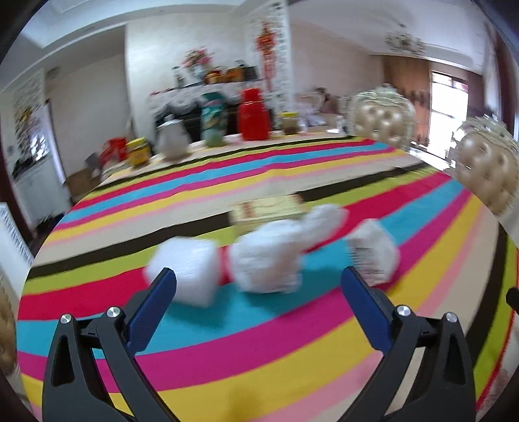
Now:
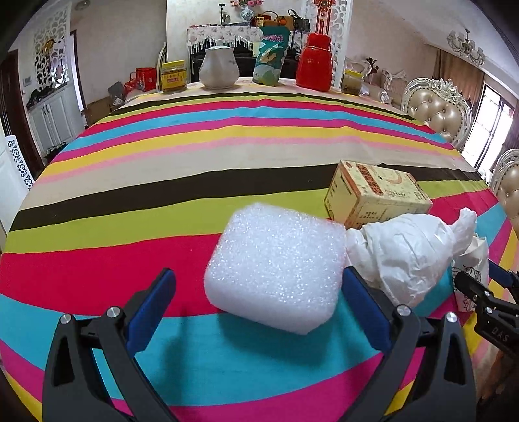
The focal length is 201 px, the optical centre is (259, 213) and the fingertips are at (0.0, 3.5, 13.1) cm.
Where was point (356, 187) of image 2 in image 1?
[234, 218]
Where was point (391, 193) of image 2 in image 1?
[262, 214]
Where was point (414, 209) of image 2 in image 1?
[275, 219]
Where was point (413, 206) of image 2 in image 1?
[278, 218]
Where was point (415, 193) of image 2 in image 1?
[287, 209]
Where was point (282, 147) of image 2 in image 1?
[215, 200]
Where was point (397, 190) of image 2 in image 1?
[270, 210]
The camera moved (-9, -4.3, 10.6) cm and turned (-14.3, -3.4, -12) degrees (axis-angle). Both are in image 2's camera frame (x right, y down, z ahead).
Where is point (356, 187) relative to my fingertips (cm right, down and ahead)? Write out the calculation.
In image 1: (234, 218)
Lens distortion: too large to triangulate
Estimated depth ≈ 14.8 cm
Right of the camera ≈ 7.9 cm
Down from the camera ≈ -2.1 cm
Offset = (right, down, depth) - fingertips = (7.9, -2.1, 14.8) - (0.0, 3.5, 13.1) = (7.9, -5.6, 1.7) cm
Between the fingers? no
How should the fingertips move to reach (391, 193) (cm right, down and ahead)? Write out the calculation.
In image 1: (262, 214)
Lens distortion: too large to triangulate
Estimated depth ≈ 14.8 cm
Right of the camera ≈ 11.6 cm
Down from the camera ≈ -1.7 cm
Offset = (right, down, depth) - fingertips = (11.6, -1.7, 14.8) - (0.0, 3.5, 13.1) = (11.6, -5.2, 1.7) cm
Between the fingers? no
